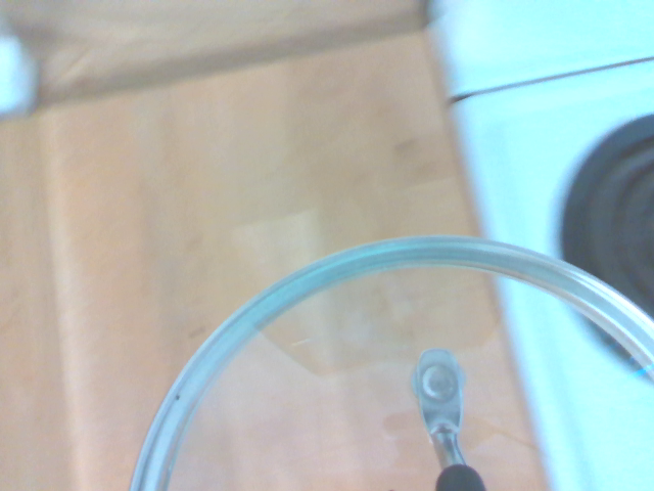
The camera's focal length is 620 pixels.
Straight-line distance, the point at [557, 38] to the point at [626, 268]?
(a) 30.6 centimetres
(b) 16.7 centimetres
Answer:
b
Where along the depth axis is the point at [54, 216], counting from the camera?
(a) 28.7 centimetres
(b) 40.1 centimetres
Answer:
b
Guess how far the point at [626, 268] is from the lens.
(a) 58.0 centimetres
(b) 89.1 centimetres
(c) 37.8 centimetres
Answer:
c
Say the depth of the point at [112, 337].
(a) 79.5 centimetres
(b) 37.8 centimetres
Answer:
b
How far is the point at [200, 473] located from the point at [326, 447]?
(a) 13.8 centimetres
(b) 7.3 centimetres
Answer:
b
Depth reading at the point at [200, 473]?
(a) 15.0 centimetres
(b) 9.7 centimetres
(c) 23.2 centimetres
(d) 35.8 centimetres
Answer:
d
